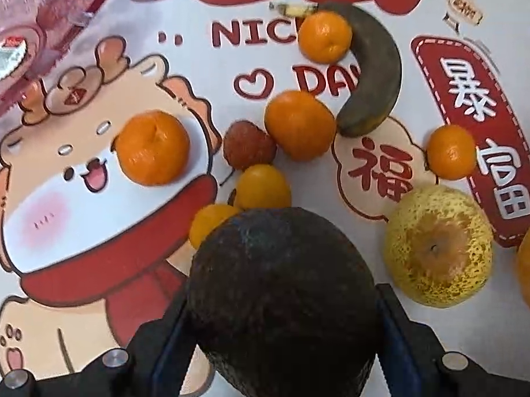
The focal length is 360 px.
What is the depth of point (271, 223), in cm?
9.3
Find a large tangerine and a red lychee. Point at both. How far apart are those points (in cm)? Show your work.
Large tangerine: pixel (156, 149), depth: about 18.8 cm
Red lychee: pixel (249, 143), depth: about 20.6 cm
Offset across the image: about 5.1 cm
Depth offset = 20.6 - 18.8 = 1.8 cm
Straight-line distance = sqrt(offset across the image^2 + depth offset^2) = sqrt(5.1^2 + 1.8^2) = 5.4 cm
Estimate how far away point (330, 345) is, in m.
0.083
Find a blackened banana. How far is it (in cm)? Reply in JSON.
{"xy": [373, 70], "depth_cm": 24.1}
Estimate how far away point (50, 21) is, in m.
0.248
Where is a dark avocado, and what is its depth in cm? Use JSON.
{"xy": [283, 312], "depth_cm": 8.1}
